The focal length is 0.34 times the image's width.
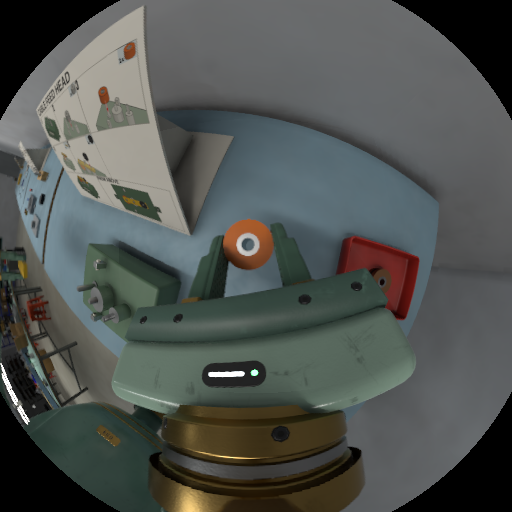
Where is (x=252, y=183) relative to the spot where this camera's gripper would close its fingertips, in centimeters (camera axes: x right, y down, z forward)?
(0.0, -10.0, 10.8)

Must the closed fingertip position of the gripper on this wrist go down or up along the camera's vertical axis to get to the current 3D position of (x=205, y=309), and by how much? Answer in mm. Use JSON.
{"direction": "down", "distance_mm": 36}

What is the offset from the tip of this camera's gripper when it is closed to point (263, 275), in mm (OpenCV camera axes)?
(17, 44, 108)

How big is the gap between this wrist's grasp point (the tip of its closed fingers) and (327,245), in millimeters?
152

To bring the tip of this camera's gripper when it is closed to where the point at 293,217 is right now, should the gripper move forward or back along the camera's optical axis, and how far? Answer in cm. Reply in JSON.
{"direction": "forward", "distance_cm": 10.3}

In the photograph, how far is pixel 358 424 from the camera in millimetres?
593

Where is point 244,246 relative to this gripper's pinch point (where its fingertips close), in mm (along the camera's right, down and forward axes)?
(-4, 7, -1)

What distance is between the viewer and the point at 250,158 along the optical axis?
260 millimetres

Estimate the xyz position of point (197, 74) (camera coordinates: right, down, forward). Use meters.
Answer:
(-0.105, -0.326, 0.178)

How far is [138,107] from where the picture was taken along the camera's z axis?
0.291ft

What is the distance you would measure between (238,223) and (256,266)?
37 mm

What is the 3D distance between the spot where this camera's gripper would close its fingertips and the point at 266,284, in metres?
0.12

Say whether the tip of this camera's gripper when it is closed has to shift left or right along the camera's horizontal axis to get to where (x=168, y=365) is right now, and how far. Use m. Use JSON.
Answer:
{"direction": "left", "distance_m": 0.023}

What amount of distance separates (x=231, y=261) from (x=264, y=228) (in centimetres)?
3.7

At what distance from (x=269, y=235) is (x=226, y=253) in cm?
3.7

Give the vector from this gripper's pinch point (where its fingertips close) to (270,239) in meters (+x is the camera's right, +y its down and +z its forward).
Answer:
(0.017, 0.002, -0.018)

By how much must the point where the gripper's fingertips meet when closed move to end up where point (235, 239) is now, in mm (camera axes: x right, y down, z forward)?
(-10, 2, -15)

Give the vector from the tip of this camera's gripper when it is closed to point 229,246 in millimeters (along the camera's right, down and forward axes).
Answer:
(-15, 7, -15)

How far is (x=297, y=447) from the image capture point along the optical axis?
0.064 feet

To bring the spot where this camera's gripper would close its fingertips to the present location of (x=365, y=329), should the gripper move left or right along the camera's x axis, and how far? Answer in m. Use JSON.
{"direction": "right", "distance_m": 0.039}
